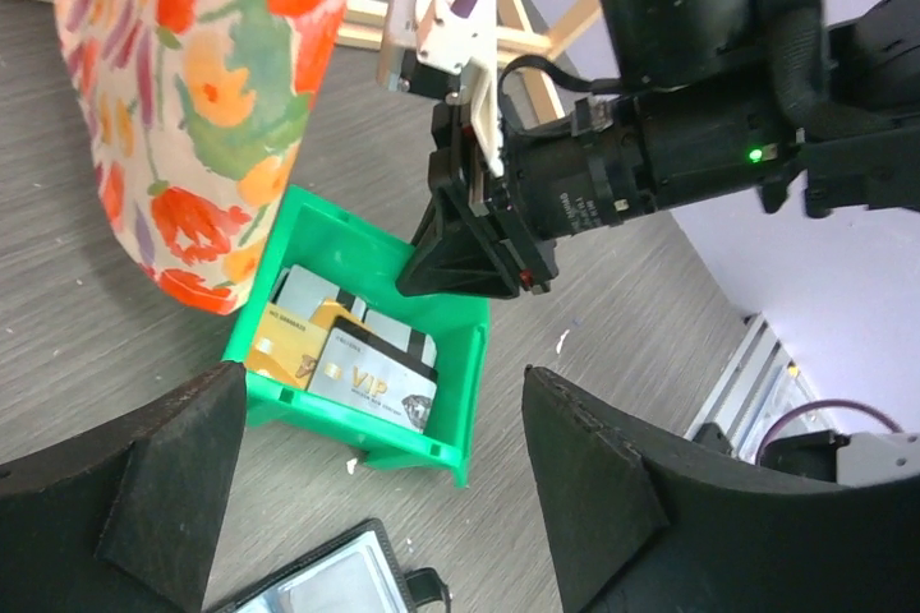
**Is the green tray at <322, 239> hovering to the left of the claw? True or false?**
True

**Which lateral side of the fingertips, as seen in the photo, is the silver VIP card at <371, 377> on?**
Left

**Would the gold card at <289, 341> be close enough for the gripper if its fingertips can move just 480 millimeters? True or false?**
True

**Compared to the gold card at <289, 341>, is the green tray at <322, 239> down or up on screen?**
Up

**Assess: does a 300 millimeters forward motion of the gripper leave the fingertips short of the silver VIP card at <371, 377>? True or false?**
False

